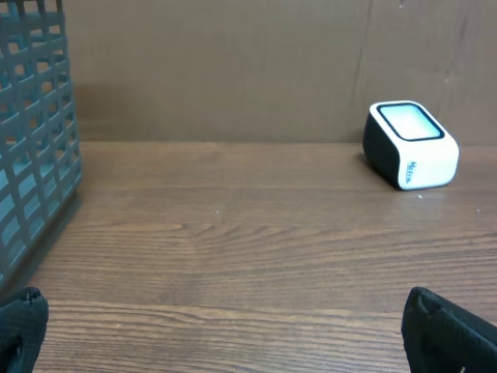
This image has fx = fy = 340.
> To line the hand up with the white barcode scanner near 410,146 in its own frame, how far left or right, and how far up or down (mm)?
Shift 252mm right and 73mm down.
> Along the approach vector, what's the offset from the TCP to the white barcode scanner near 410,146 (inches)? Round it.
Around 14in forward.
